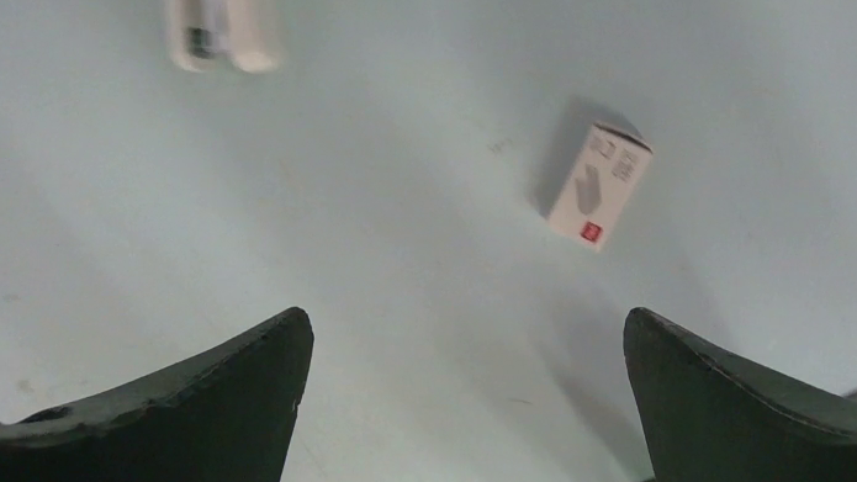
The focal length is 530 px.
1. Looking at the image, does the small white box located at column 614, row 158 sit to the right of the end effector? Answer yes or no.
yes
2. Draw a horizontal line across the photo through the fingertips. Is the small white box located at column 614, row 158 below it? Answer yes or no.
no
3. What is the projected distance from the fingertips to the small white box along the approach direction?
11.6 cm
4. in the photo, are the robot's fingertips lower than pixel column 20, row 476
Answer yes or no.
no
